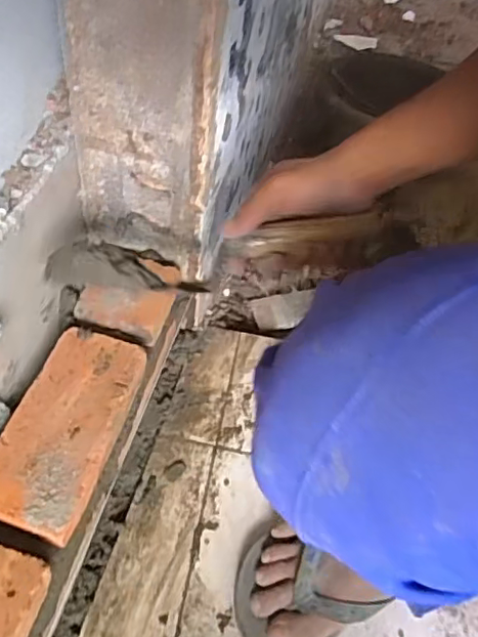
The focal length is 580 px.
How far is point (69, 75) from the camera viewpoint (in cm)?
50.1

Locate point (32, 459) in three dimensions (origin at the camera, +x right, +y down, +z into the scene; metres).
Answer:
(-0.178, 0.119, 0.504)

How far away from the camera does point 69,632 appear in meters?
0.551

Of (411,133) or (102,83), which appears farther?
(102,83)

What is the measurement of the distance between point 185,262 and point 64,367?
187mm

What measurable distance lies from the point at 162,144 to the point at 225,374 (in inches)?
12.04

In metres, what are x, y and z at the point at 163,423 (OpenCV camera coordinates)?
(-0.088, 0.119, 0.683)

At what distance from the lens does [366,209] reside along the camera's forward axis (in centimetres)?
50.4

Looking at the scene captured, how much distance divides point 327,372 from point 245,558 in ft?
1.329

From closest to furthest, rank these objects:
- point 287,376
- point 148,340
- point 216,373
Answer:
point 287,376, point 148,340, point 216,373

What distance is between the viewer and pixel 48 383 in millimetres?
551

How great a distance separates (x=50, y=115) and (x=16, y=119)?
0.048 metres

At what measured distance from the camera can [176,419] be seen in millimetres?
687

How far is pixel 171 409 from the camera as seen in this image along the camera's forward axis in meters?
0.696

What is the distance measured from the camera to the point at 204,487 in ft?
2.106

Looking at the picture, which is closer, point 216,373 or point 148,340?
point 148,340

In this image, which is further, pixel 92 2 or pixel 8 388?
pixel 8 388

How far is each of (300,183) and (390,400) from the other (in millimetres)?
299

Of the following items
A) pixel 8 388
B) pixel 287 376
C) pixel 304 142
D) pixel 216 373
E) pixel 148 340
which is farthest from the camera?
pixel 304 142

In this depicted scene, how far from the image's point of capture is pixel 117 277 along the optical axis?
0.477 meters

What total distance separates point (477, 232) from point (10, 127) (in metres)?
0.790

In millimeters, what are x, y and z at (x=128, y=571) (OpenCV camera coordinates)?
(-109, 244, 588)

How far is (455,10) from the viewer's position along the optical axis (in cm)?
159.5
